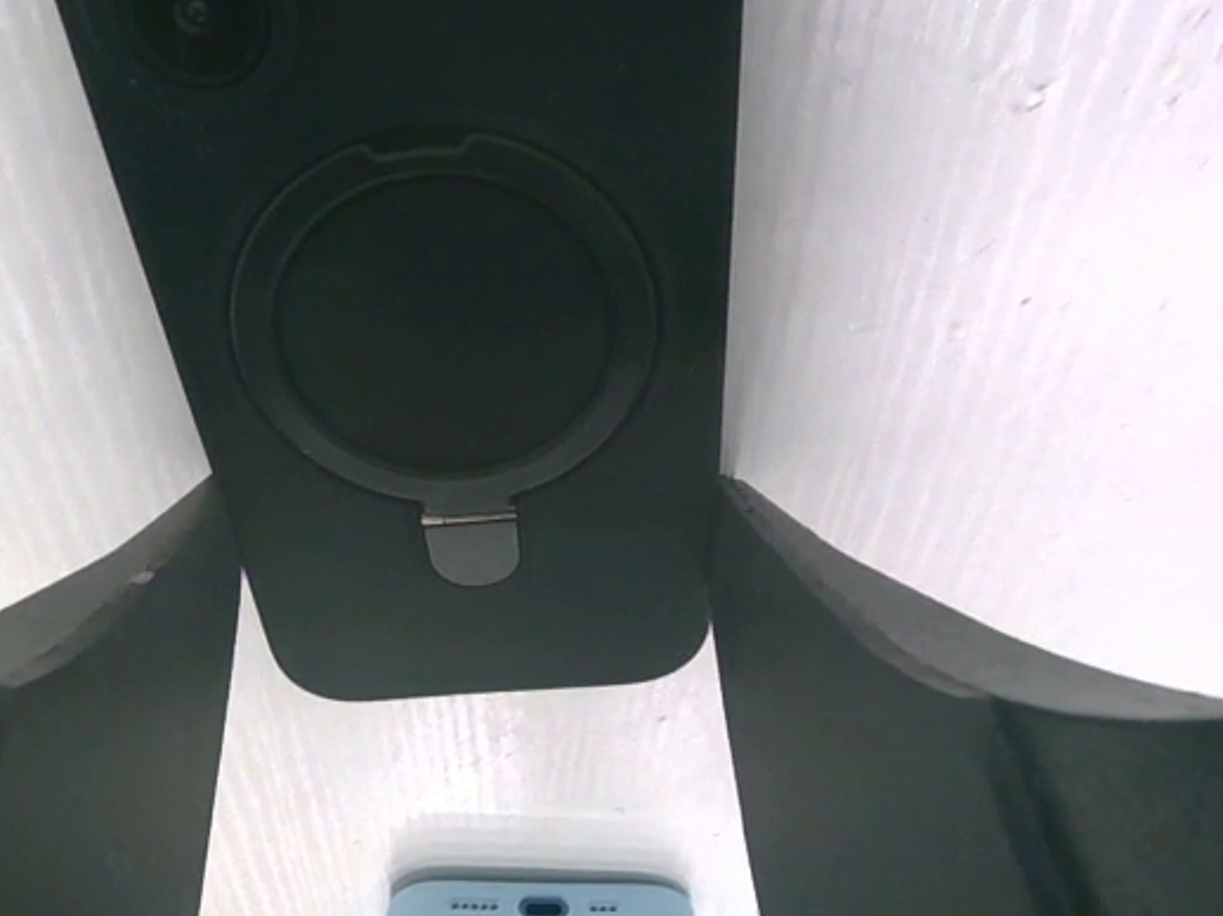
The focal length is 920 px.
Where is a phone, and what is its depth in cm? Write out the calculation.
Pixel: (435, 912)
Edges: (390, 912), (692, 912)
Size in the image = 692 − 390 = 302 px
Actual size ≈ 7.1 cm
Depth = focal length × actual size / size in the image = 920 × 7.1 / 302 = 21.6 cm
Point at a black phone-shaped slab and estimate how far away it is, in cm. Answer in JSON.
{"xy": [409, 60], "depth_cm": 10.1}
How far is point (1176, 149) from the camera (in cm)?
11.9
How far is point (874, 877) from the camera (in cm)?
8.3
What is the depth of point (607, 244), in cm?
11.3
